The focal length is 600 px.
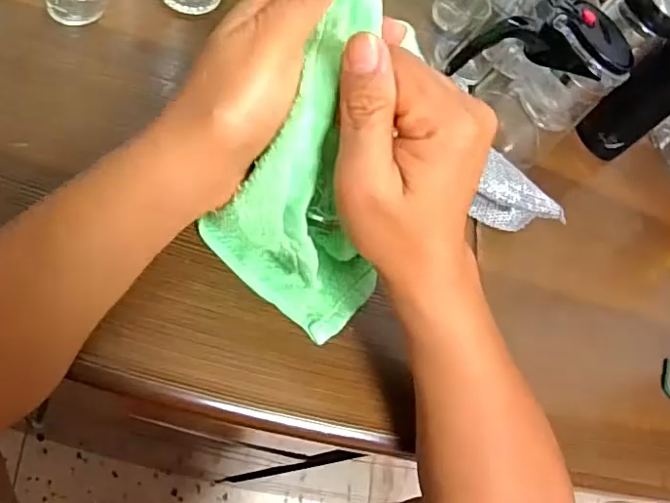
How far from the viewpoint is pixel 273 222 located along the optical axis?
0.30m

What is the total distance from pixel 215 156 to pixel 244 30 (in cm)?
6.1

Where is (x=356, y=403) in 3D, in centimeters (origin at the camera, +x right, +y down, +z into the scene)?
(1.4, 9.6, 37.2)

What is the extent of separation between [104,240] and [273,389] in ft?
0.47

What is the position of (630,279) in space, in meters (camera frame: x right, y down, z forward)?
(0.300, 0.031, 0.557)

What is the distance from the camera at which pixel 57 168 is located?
0.35 meters

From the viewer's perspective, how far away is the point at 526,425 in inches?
12.87

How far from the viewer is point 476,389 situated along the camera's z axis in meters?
0.31

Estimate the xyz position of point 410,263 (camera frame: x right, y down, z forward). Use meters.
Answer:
(0.038, 0.006, 0.295)

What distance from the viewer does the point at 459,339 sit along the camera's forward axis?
311 millimetres

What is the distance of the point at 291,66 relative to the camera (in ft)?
0.89

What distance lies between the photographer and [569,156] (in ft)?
1.86

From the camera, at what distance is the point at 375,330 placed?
39.9 cm

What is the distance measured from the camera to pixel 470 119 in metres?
0.26
